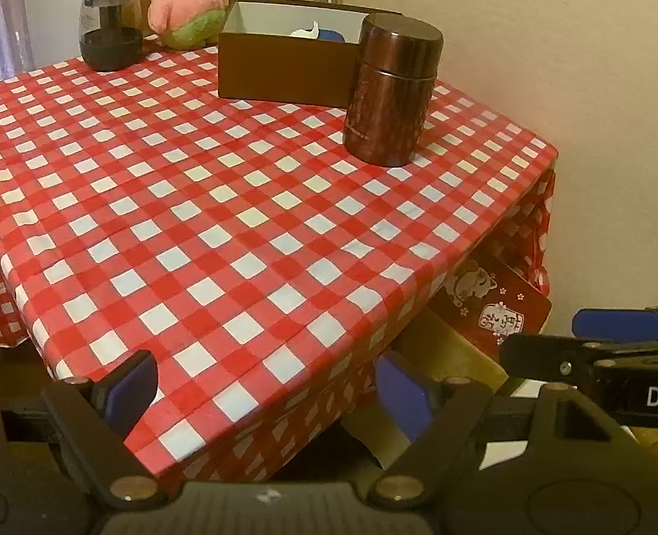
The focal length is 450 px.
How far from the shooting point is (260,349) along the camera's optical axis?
389 millimetres

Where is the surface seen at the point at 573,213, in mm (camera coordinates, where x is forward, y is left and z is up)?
(820, -499, 102)

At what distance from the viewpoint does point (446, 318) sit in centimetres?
76.7

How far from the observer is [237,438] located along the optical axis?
37.8cm

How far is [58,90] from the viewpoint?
2.159 feet

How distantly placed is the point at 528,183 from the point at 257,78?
46.2 cm

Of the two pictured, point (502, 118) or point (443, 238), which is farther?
point (502, 118)

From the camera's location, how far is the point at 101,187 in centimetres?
50.1

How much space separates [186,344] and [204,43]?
0.706m

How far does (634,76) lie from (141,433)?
0.875 meters

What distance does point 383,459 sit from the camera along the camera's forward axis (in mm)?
1063

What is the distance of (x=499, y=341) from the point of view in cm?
75.1

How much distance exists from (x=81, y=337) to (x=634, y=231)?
912mm

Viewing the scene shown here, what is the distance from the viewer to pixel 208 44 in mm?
846

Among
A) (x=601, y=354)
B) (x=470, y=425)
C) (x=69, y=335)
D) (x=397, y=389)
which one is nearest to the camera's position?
(x=470, y=425)

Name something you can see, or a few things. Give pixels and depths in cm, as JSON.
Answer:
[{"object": "pink star plush", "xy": [179, 0], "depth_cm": 73.5}, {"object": "open brown box", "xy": [286, 57], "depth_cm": 65.1}, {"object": "dark jar", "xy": [110, 29], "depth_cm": 69.2}, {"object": "brown metal canister", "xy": [393, 90], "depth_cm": 54.5}, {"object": "red-checked tablecloth", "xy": [189, 202], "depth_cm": 50.8}, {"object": "red box", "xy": [499, 301], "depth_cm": 81.4}]

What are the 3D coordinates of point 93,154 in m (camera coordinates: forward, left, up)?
(0.543, 0.316, 0.153)

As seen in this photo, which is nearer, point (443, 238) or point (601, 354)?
point (601, 354)
